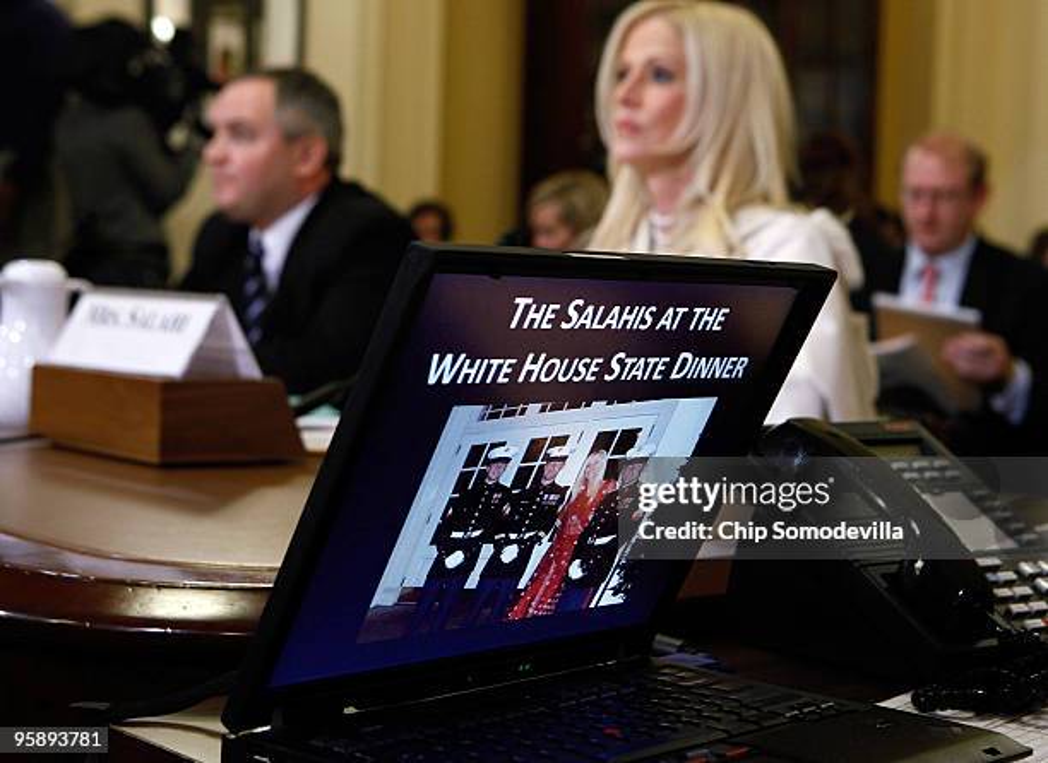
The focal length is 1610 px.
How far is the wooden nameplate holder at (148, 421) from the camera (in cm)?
170.6
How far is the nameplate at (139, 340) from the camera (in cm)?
181.2
